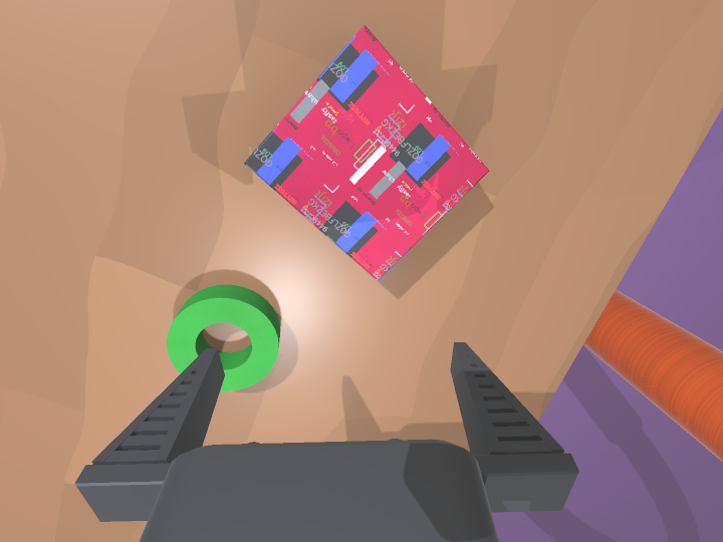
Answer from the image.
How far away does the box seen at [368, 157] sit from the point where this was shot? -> Around 19.9 centimeters.
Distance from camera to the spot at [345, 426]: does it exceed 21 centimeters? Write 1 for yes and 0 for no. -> 1
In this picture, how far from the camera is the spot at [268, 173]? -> Around 19.5 centimeters.
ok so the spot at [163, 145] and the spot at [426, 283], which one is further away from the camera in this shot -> The farther one is the spot at [426, 283].
